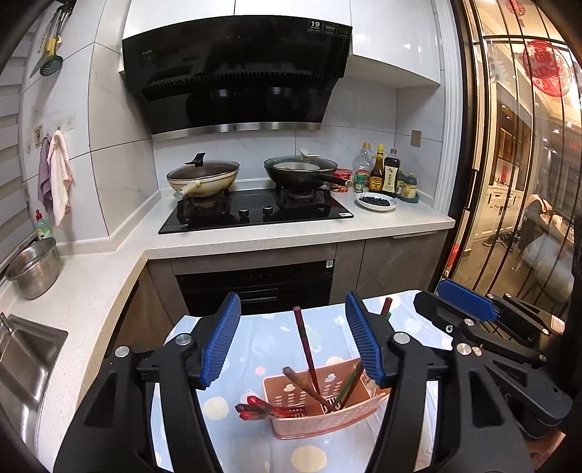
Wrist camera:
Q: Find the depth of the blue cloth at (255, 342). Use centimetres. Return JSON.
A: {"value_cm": 42.2}
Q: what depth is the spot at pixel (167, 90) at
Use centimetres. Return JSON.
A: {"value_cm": 70.8}
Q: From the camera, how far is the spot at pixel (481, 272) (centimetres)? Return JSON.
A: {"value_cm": 79.7}
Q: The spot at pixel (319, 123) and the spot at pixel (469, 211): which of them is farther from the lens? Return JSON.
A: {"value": "spot at pixel (319, 123)"}
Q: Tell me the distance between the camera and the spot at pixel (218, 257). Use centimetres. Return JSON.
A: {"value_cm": 72.0}
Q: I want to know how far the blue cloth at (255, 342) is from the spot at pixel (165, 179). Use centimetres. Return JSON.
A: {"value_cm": 106.8}
